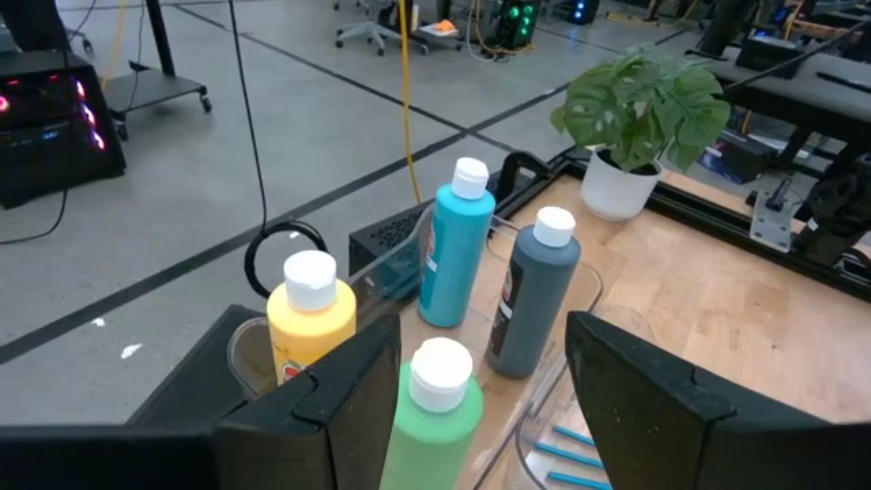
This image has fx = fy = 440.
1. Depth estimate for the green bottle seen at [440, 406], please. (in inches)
Depth: 7.9 inches.
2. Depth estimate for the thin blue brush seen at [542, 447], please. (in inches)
Depth: 14.0 inches.
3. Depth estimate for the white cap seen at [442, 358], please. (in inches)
Depth: 7.9 inches.
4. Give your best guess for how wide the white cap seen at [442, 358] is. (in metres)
0.026 metres or so.
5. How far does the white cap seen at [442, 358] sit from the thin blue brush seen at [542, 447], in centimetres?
20.8 centimetres or so.
